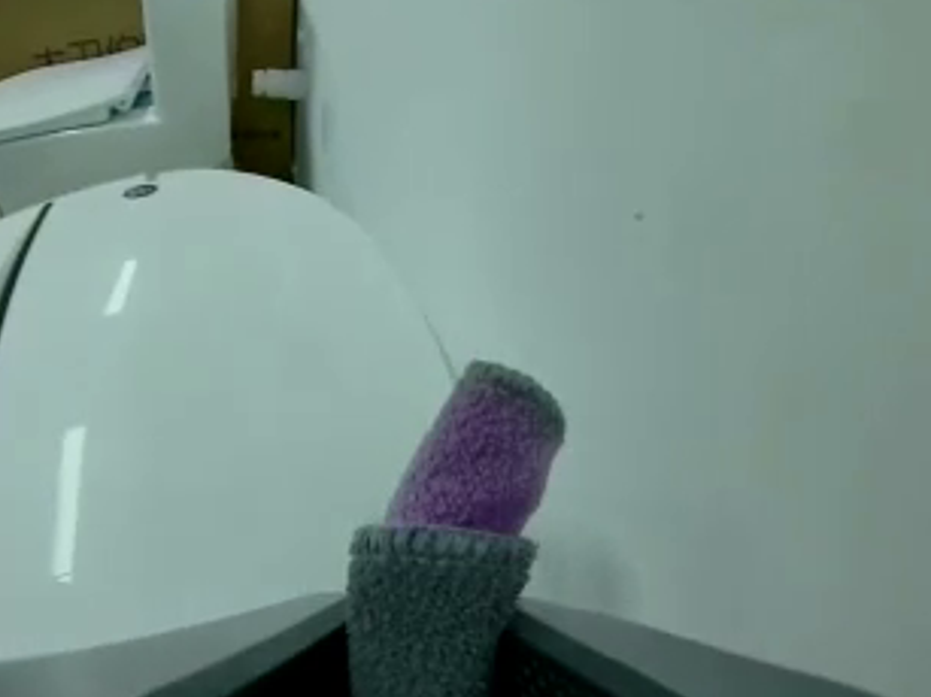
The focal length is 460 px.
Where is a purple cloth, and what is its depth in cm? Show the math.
Position in the image: (483, 440)
Endpoints: (426, 436), (540, 493)
Span in the image = √((540 - 426)² + (493 - 436)²) = 127 px
Physical span ≈ 2.7 cm
Distance from the camera = focal length × physical span / span in the image = 460 × 2.7 / 127 = 9.8 cm
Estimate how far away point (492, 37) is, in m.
0.164
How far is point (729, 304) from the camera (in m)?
0.090
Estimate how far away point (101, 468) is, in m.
0.152
